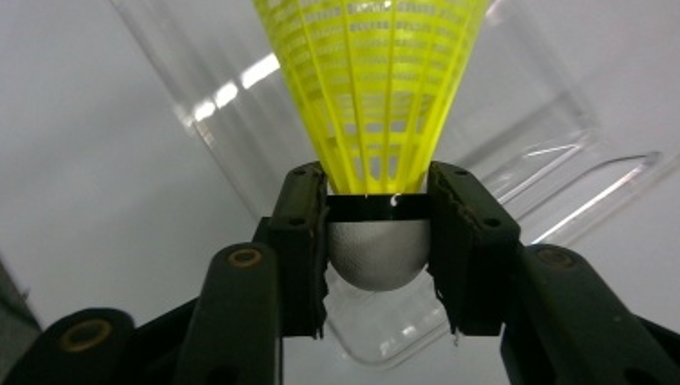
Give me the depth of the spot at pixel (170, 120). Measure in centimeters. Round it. 19 centimeters
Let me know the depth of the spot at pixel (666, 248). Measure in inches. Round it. 8 inches
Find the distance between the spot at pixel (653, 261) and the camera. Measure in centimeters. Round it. 19 centimeters
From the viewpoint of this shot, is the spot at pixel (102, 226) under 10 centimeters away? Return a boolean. false
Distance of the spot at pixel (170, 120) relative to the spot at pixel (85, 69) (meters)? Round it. 0.05 meters
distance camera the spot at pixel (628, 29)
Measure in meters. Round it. 0.20 meters
